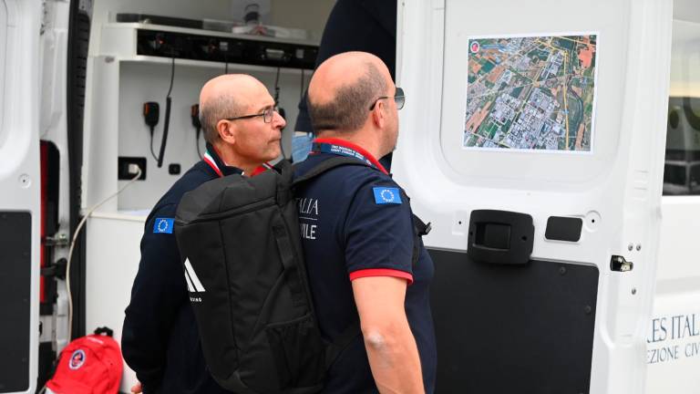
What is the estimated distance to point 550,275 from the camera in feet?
8.98

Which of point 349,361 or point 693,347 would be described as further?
point 693,347

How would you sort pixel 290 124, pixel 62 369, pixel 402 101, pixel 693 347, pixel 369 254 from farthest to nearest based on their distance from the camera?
1. pixel 290 124
2. pixel 62 369
3. pixel 693 347
4. pixel 402 101
5. pixel 369 254

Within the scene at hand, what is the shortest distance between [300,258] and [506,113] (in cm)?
102

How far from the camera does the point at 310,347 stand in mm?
2145

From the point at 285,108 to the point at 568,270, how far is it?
336 centimetres

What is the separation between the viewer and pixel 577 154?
273 cm

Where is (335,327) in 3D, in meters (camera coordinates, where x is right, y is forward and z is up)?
(-0.03, 2.18, -0.31)

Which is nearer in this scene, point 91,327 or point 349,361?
point 349,361

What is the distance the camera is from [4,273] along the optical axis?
153 inches

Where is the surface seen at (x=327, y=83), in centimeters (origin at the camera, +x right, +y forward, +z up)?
(-5, 224, 28)

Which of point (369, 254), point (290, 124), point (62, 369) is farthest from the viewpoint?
point (290, 124)

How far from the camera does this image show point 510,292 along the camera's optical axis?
2.81 m

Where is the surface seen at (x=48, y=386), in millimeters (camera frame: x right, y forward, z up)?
(-1482, 4504, -930)

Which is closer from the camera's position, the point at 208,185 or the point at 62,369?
the point at 208,185

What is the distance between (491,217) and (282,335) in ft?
3.10

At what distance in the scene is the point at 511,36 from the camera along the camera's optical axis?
2850 millimetres

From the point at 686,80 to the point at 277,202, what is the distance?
1.67 m

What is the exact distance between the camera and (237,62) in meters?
5.38

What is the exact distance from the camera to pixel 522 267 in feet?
9.13

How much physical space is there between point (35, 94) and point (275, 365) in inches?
91.5

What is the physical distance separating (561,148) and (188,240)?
1.19m

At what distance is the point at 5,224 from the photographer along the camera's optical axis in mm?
3885
